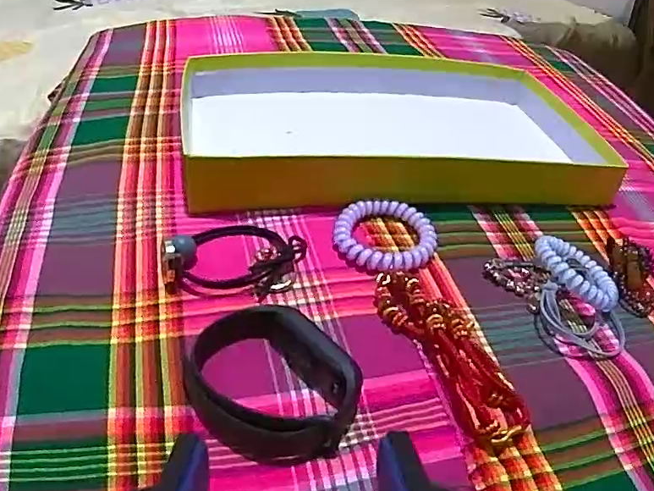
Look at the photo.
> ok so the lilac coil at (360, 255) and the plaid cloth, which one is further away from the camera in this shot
the lilac coil
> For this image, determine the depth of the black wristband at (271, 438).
0.169 metres
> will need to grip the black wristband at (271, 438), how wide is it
0.066 metres
